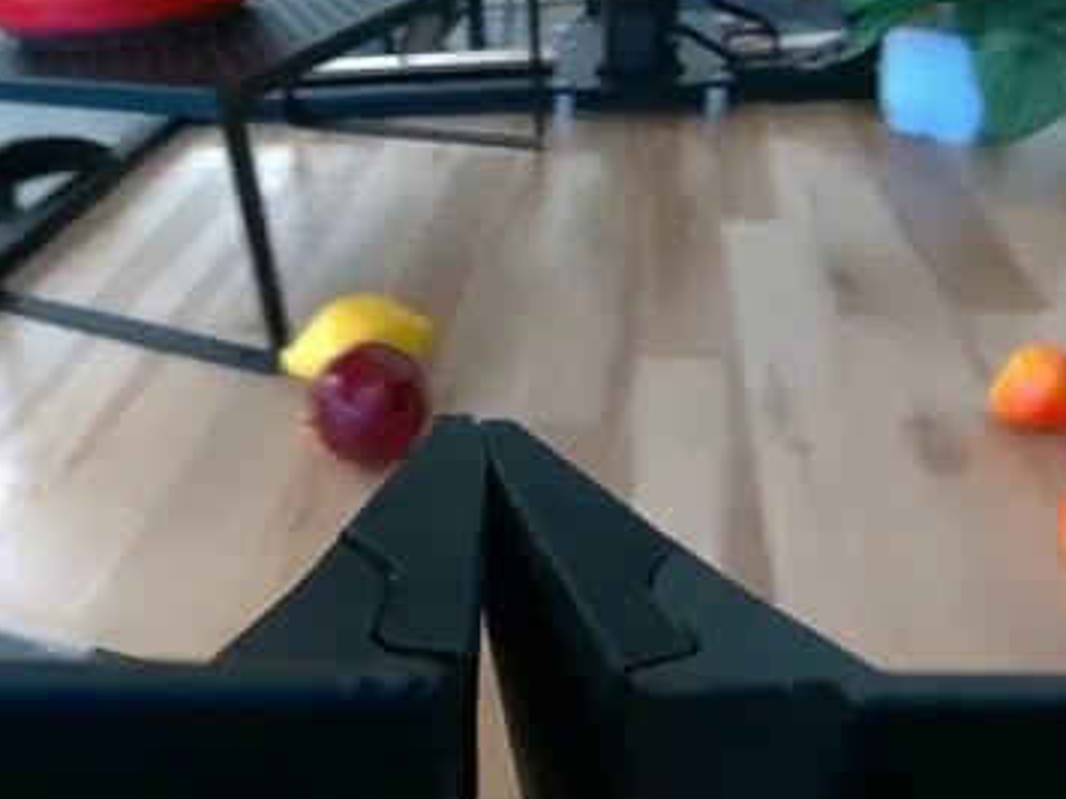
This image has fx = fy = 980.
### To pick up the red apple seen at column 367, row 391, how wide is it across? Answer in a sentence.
I'd estimate 4.5 cm.

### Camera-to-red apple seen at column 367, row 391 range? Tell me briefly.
About 36.9 cm.

